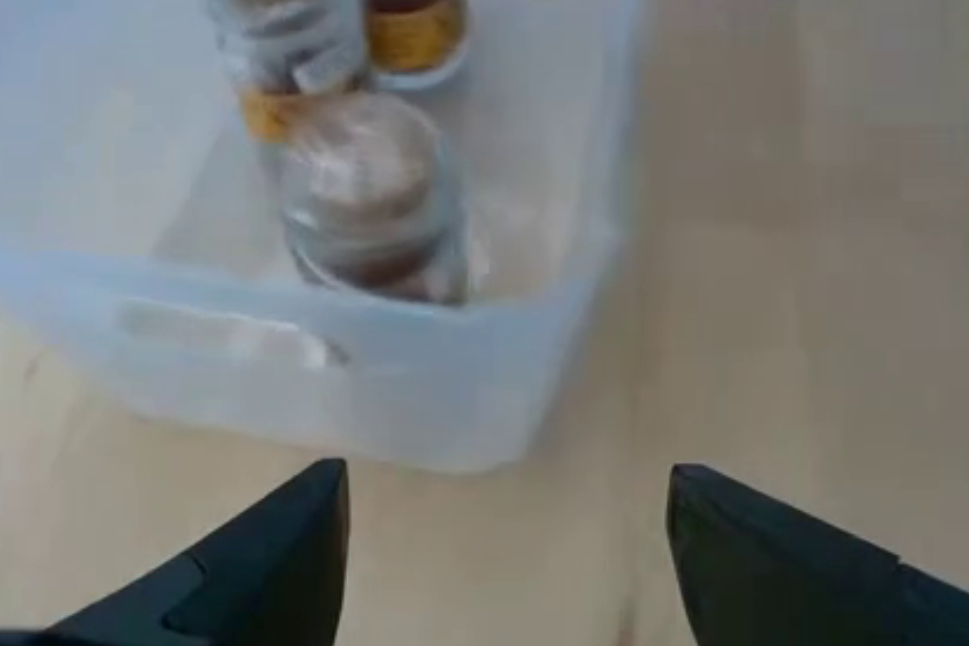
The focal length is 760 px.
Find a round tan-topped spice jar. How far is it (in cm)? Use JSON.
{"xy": [375, 218], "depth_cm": 15.1}
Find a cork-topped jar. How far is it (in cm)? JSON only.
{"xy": [286, 15], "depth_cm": 19.2}
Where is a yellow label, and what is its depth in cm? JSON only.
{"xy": [417, 38], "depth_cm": 23.1}
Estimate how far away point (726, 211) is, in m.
0.22
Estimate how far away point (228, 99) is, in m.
0.26
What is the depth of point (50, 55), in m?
0.28
